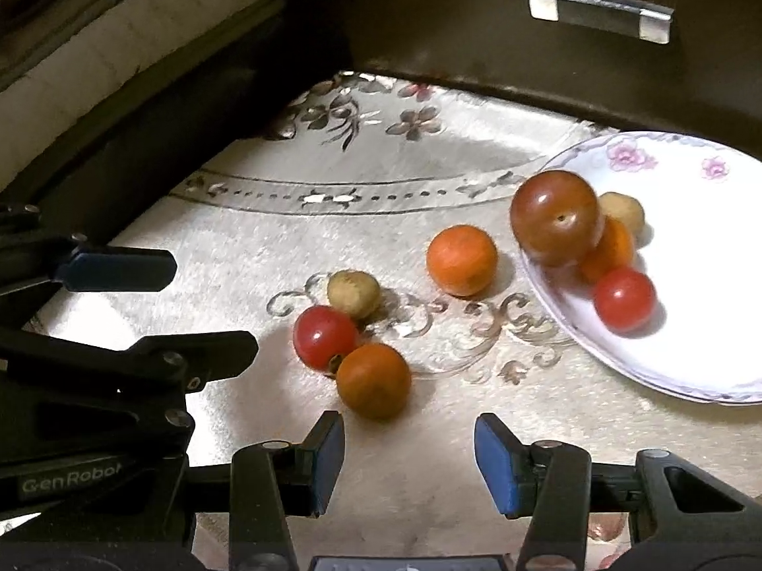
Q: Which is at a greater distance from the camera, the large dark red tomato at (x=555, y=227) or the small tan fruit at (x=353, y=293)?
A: small tan fruit
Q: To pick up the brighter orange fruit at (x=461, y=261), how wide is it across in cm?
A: 3.5
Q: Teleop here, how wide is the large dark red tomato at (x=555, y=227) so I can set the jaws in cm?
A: 3.9
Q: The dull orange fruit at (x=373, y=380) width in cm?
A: 3.2
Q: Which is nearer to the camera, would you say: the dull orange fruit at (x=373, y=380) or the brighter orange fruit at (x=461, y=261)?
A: dull orange fruit
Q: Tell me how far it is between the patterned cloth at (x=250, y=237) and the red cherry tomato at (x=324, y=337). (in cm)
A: 11.8
